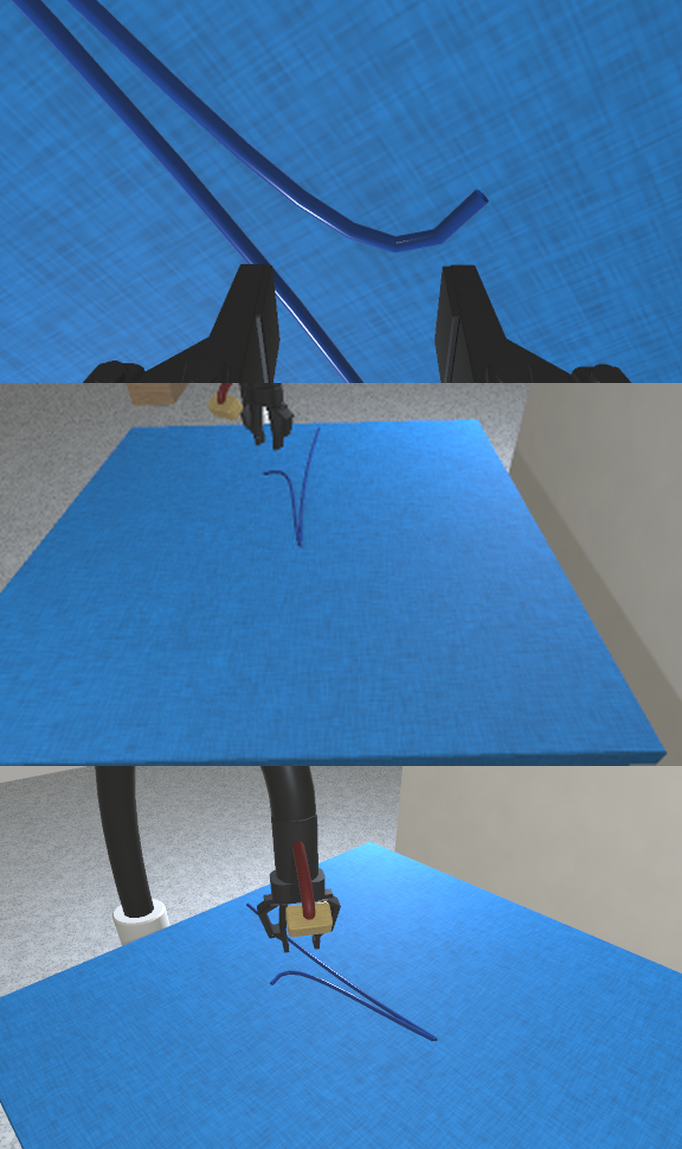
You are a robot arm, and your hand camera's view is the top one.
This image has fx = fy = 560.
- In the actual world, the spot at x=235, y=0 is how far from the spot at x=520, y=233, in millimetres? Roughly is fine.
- 131 mm
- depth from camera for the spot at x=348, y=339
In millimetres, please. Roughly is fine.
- 242 mm
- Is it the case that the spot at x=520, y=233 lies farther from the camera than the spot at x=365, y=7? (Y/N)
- Y
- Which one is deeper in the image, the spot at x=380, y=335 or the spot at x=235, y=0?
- the spot at x=380, y=335
